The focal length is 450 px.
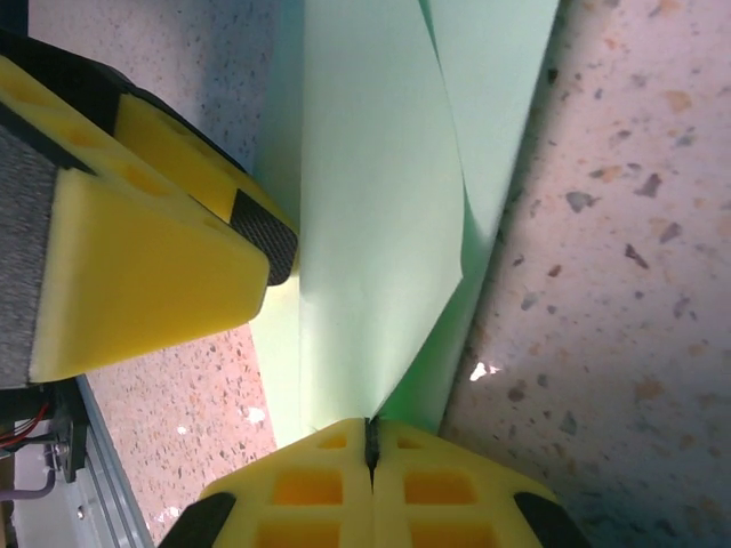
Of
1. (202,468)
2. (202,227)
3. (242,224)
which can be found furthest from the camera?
(202,468)

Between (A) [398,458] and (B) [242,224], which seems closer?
(A) [398,458]

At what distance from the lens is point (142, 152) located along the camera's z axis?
0.119 m

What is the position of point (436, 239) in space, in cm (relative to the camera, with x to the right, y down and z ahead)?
(1.3, -0.8, 8.6)

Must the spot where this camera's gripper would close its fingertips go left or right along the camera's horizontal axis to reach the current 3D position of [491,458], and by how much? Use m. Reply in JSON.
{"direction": "right", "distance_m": 0.022}

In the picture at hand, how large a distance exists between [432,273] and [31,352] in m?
0.068

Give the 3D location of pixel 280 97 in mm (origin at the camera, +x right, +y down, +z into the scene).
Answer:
(-25, -53, 130)

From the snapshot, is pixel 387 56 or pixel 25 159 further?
pixel 387 56

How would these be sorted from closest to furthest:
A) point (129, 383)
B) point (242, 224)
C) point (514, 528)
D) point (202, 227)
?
point (514, 528) < point (202, 227) < point (242, 224) < point (129, 383)

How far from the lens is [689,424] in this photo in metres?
0.061

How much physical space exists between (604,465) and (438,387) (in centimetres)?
3.2

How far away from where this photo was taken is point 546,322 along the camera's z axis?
0.075 m

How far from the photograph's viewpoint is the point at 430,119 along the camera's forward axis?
8.6cm

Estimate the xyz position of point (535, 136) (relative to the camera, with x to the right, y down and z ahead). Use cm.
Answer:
(2.8, -2.4, 7.5)

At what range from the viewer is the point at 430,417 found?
9.2 cm

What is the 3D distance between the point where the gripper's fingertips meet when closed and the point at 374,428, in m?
0.010

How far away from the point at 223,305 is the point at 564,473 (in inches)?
2.65

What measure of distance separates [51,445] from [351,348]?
429 mm

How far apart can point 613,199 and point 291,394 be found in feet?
0.317

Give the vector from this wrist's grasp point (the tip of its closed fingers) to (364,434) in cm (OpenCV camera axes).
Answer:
(-0.2, -0.6, -1.1)

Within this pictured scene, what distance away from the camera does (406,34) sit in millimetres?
90

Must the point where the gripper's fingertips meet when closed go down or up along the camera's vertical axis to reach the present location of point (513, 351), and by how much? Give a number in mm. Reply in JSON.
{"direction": "up", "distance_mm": 22}

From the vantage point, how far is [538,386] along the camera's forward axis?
76 mm

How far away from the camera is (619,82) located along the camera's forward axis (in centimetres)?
6.5

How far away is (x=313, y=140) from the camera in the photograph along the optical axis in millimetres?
114

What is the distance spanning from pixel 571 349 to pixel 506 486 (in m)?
0.024

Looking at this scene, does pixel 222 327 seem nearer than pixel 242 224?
Yes
